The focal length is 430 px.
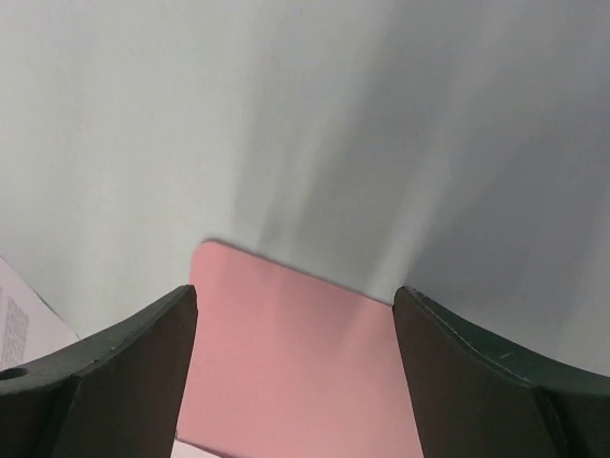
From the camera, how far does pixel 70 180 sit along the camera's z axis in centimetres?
24.6

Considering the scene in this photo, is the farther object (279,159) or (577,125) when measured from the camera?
(279,159)

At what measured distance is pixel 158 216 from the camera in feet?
0.718

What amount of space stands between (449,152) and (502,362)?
0.080m

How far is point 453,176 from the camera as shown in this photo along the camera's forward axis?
0.147 m

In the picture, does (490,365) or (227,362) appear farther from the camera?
(227,362)

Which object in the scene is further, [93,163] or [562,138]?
[93,163]

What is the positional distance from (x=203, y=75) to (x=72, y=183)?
0.362 feet

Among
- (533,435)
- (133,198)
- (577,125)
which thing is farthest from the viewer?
(133,198)

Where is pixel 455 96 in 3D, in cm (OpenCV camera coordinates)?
(4.7, -4.1, 14.3)

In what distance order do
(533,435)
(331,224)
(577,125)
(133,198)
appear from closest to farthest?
(533,435), (577,125), (331,224), (133,198)

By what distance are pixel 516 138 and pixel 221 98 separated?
0.373ft

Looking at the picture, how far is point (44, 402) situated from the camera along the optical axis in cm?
6.3

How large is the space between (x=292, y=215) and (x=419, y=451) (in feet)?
0.343

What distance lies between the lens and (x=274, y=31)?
0.556ft

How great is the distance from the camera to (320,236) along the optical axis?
17.6 cm

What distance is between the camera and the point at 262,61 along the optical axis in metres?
0.174

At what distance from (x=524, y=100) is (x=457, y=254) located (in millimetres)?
51

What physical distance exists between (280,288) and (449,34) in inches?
4.43

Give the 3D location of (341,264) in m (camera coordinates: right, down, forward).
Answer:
(0.013, 0.014, 0.173)

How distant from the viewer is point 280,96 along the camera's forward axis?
0.568ft

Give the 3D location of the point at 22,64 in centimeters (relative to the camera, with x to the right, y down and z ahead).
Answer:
(-15.6, -9.1, 24.6)

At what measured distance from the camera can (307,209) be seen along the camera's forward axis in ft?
0.580
